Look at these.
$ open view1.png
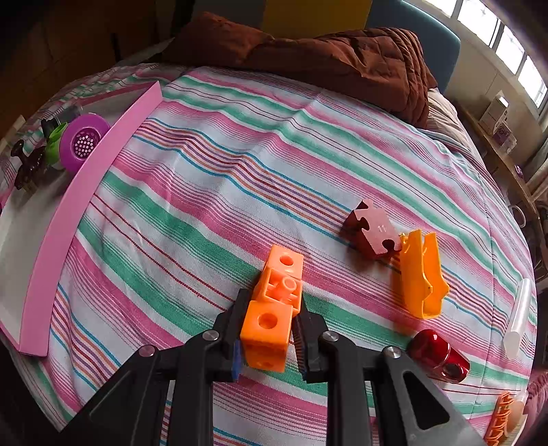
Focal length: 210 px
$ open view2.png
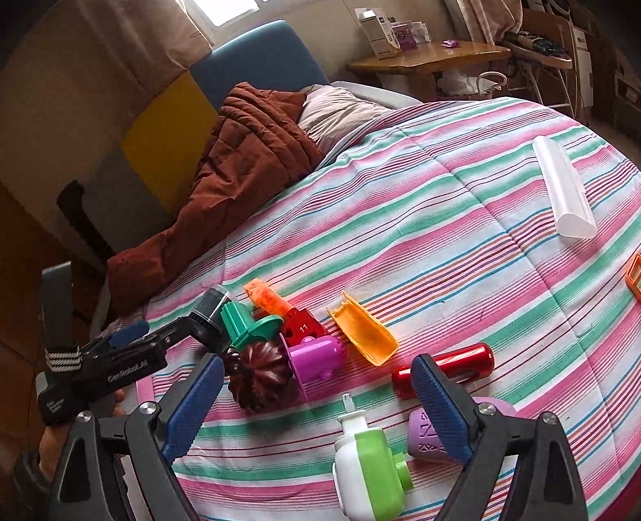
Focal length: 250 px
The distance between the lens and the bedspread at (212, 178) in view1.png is 155 mm.
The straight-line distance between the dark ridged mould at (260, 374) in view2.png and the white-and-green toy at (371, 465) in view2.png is 113 mm.
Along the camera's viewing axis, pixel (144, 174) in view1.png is 145 mm out.
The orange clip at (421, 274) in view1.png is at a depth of 117 mm.
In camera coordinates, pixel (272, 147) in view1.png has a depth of 177 mm.
